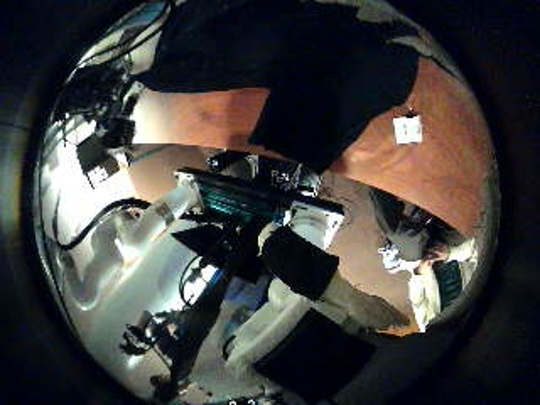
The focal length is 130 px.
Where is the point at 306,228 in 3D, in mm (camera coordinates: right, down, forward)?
(99, 72, 298)

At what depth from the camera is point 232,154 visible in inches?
18.45

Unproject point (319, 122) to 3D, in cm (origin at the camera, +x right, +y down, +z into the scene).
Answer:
(7.5, -10.6, 15.2)

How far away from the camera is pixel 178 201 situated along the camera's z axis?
1.282 ft

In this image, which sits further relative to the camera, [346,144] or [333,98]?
[346,144]

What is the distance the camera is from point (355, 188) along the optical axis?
876 mm

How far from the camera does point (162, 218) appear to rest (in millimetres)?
339

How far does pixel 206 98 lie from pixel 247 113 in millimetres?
99

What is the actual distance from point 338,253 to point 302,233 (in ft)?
4.638

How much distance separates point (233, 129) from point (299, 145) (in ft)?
0.402

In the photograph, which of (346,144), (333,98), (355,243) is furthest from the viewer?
(355,243)

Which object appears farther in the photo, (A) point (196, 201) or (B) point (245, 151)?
(A) point (196, 201)

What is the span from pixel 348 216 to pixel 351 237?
11.03 inches

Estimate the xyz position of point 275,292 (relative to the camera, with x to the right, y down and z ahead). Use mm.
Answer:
(19, 173, 202)

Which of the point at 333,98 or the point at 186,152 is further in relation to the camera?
the point at 186,152

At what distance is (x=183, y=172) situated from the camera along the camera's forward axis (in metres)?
0.427

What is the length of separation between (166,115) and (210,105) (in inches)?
7.08

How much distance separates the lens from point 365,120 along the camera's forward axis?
123mm

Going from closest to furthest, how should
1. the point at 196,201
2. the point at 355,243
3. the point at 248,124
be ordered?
1. the point at 248,124
2. the point at 196,201
3. the point at 355,243

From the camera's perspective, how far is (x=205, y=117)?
0.709 feet

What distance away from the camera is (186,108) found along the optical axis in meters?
0.219

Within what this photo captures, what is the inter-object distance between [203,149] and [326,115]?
1.396 m

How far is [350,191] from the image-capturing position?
90.9 cm
